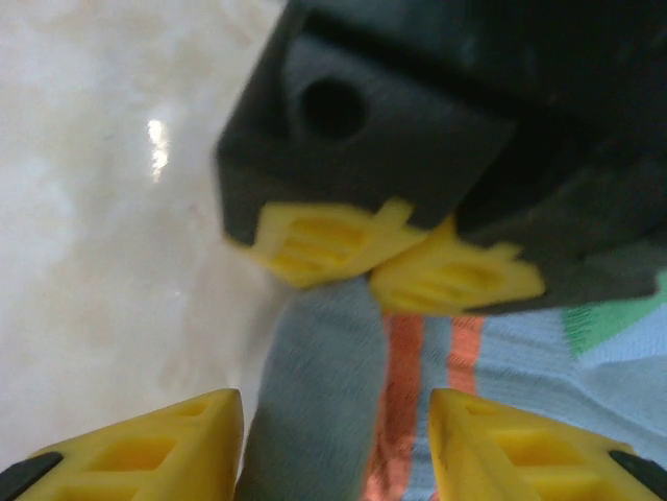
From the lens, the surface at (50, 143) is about 10.0 cm away.
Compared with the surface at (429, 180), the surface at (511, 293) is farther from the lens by 2.1 cm.
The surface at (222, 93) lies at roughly 11.9 cm from the camera.
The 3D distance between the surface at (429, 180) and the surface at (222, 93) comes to 9.6 cm.
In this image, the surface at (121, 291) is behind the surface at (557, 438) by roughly 2.9 cm.
